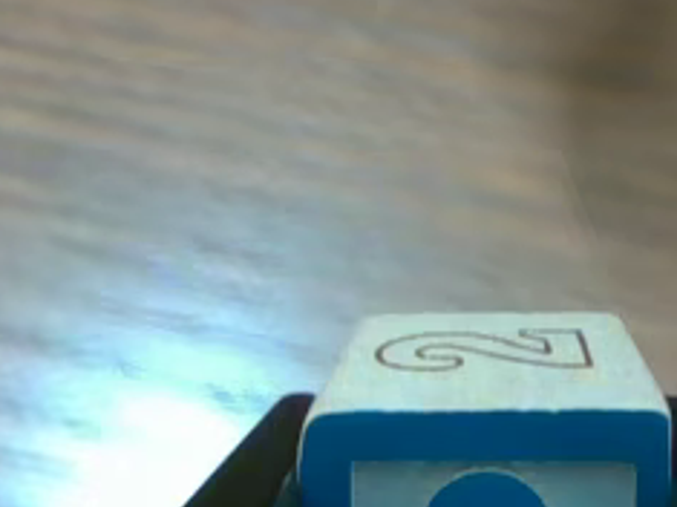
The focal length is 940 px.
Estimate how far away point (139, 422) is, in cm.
16.8
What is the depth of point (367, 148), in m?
0.164
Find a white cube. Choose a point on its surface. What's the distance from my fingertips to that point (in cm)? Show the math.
Where the fingertips would meet: at (468, 448), depth: about 9.5 cm
White cube: at (485, 476), depth: about 7.5 cm
Forward = object depth - fingertip depth = 7.5 - 9.5 = -2.0 cm
Right of the fingertips: about 0.2 cm
Down from the fingertips: about -0.5 cm
Distance = sqrt(forward^2 + right^2 + down^2) = sqrt((-2.0)^2 + 0.2^2 + (-0.5)^2) = 2.1 cm
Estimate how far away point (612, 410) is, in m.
0.075
